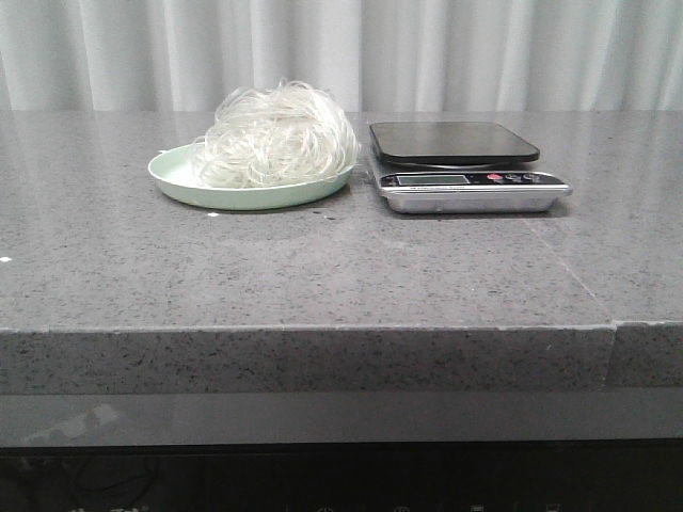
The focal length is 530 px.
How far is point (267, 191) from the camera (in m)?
0.397
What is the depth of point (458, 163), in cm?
43.2
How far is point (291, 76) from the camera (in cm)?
88.9
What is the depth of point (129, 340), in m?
0.261
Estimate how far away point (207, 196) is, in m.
0.396
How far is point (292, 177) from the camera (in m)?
0.401
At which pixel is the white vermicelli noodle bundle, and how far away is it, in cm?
(287, 132), 41.3 cm
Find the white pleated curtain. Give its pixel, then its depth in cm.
(57, 56), 86.1 cm
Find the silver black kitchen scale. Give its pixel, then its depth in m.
(418, 168), 0.444 m
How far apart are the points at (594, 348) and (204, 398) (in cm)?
21.0
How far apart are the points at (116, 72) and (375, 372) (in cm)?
76.4
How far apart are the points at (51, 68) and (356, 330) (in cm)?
83.7
